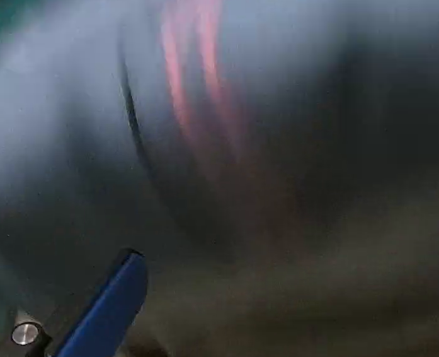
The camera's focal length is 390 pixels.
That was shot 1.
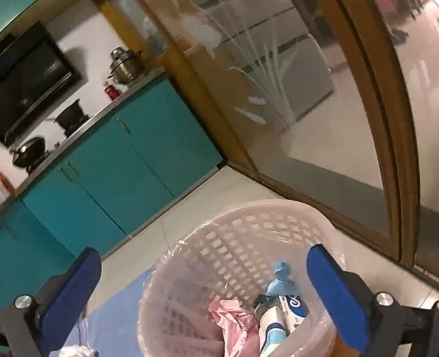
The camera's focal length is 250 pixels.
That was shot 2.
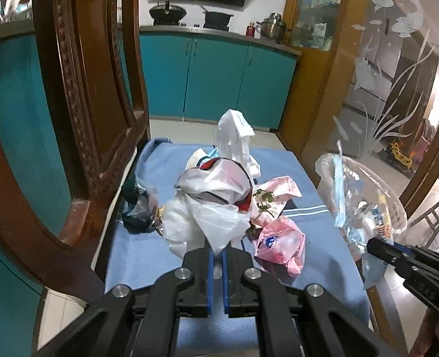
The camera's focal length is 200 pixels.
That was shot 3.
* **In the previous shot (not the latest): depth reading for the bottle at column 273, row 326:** 32.3cm
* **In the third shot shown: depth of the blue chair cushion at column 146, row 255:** 24.6cm
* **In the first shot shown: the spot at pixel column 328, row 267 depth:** 17.3cm
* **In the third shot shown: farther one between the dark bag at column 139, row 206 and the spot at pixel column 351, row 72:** the spot at pixel column 351, row 72
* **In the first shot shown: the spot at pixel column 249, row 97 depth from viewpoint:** 12.6cm
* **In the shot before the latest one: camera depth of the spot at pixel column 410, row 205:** 40.8cm
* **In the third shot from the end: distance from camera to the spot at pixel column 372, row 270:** 17.5cm
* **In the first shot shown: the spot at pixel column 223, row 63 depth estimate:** 12.7cm
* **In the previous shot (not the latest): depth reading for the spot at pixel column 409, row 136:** 32.6cm
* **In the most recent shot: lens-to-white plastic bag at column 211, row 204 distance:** 11.5cm
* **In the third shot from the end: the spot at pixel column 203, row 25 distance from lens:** 14.3cm
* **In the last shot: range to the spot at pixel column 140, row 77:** 35.4cm
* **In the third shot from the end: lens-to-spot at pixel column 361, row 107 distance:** 12.2cm
